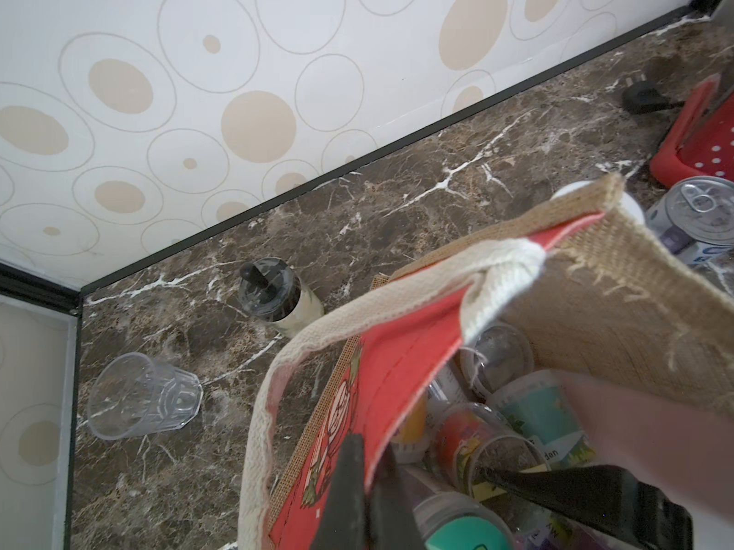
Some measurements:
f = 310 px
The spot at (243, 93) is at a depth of 16 inches.
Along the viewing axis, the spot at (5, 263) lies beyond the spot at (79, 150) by 3 inches.
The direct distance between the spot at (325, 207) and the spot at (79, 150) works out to 12 inches.
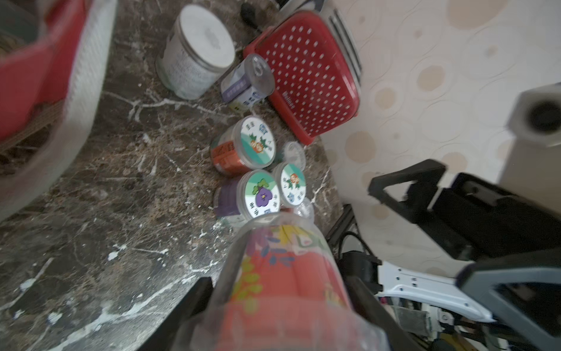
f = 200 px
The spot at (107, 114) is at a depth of 10 inches.
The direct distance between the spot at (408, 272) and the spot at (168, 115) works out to 21 inches.
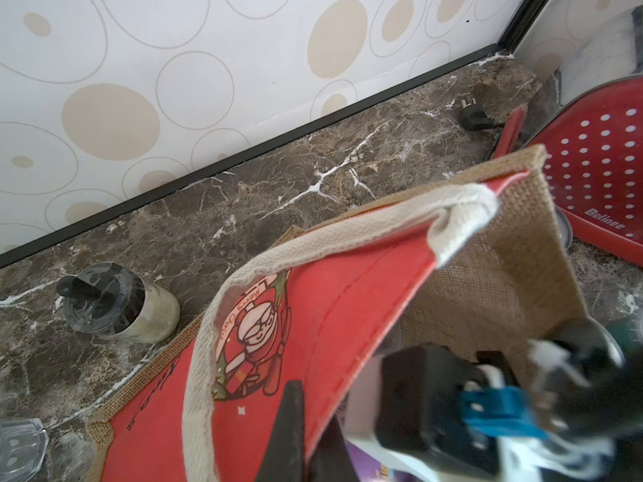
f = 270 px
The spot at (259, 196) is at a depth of 16 inches.
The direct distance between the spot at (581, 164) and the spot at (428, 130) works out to 8 inches.
